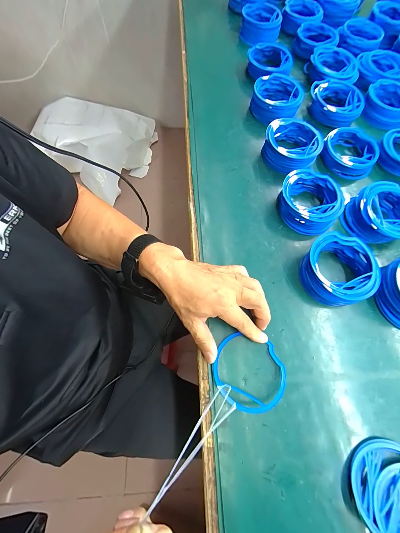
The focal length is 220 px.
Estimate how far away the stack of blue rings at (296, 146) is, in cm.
40.7
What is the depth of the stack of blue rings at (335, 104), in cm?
45.2
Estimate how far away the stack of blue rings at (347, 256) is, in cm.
32.7
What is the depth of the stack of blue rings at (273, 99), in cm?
45.1
